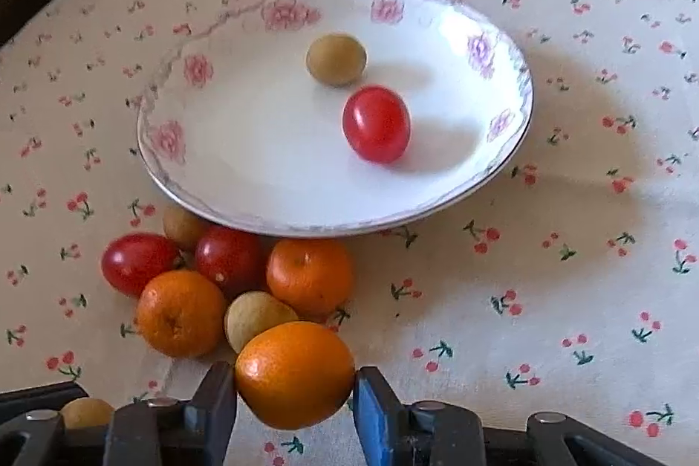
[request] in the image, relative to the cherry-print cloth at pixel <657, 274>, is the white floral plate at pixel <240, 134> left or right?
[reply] Left.
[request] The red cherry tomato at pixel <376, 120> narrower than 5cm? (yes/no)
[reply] Yes.
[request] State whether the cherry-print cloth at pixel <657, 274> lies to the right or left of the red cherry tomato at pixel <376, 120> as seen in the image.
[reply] Right.
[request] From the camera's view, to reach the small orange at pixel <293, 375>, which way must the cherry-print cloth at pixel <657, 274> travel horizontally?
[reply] Left.
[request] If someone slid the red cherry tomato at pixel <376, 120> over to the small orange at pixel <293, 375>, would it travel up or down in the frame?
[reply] Down.
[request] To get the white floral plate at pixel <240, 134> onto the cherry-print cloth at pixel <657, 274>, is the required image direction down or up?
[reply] Down.
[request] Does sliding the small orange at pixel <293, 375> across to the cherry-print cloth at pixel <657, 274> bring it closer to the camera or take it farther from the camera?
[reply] Farther.
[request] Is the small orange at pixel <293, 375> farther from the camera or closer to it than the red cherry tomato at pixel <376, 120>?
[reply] Closer.
